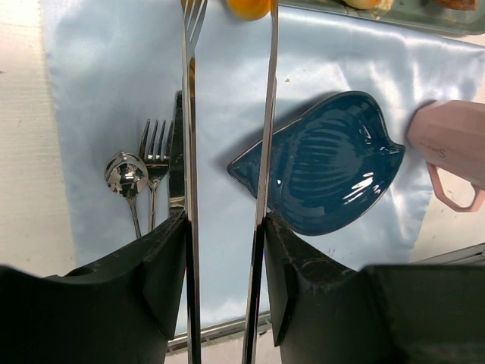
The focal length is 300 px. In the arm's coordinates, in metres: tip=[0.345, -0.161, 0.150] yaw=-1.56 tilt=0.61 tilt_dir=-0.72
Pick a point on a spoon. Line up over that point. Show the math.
Spoon: pixel (125, 172)
Where the gripper would land: (168, 145)
Error right in the image ≈ -0.038 m
Error up in the image ≈ -0.013 m
Image right, in the arm's axes = (cos(yaw), sin(yaw)) = (cos(-1.56), sin(-1.56)) = (0.011, -1.000)
Image up, in the arm's axes = (-sin(yaw), cos(yaw)) = (1.000, 0.011)
Move = error right · image right + error up · image up = -0.038 · (0.011, -1.000) + (-0.013) · (1.000, 0.011) = (-0.013, 0.038) m
New position = tip + move = (0.345, -0.161) + (-0.013, 0.038) = (0.332, -0.123) m
Distance to move = √((-0.013)² + 0.038²) = 0.040 m
Lined up before the move (within 0.02 m)? 0.040 ≥ 0.02, so no
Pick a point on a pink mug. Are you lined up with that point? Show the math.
Pink mug: pixel (447, 129)
Where the gripper would land: (168, 145)
Error right in the image ≈ 0.291 m
Error up in the image ≈ -0.003 m
Image right, in the arm's axes = (cos(yaw), sin(yaw)) = (cos(-1.56), sin(-1.56)) = (0.011, -1.000)
Image up, in the arm's axes = (-sin(yaw), cos(yaw)) = (1.000, 0.011)
Move = error right · image right + error up · image up = 0.291 · (0.011, -1.000) + (-0.003) · (1.000, 0.011) = (0.000, -0.291) m
New position = tip + move = (0.345, -0.161) + (0.000, -0.291) = (0.345, -0.452) m
Distance to move = √(0.000² + (-0.291)²) = 0.291 m
Lined up (within 0.02 m)? 0.291 ≥ 0.02, so no
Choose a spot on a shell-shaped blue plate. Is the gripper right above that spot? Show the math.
Shell-shaped blue plate: pixel (336, 159)
Where the gripper would land: (168, 145)
Error right in the image ≈ 0.172 m
Error up in the image ≈ -0.032 m
Image right, in the arm's axes = (cos(yaw), sin(yaw)) = (cos(-1.56), sin(-1.56)) = (0.011, -1.000)
Image up, in the arm's axes = (-sin(yaw), cos(yaw)) = (1.000, 0.011)
Move = error right · image right + error up · image up = 0.172 · (0.011, -1.000) + (-0.032) · (1.000, 0.011) = (-0.030, -0.172) m
New position = tip + move = (0.345, -0.161) + (-0.030, -0.172) = (0.315, -0.333) m
Distance to move = √((-0.030)² + (-0.172)²) = 0.175 m
Lined up (within 0.02 m)? 0.175 ≥ 0.02, so no
